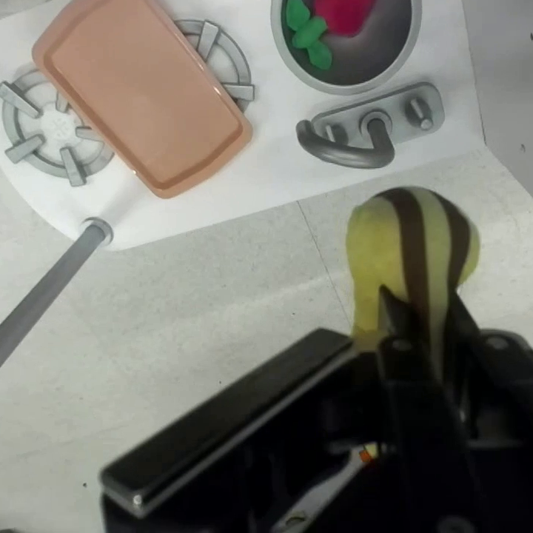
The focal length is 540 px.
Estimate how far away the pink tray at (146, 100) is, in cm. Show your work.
Physical size ≈ 15.1 cm
Edge pixels: (96, 130), (191, 44)
Apparent size = √((191 − 96)² + (130 − 44)²) = 128 px
Distance = focal length × physical size / apparent size = 540 × 15.1 / 128 = 63.7 cm
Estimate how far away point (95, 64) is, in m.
0.606
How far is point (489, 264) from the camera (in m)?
1.246
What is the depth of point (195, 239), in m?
1.264
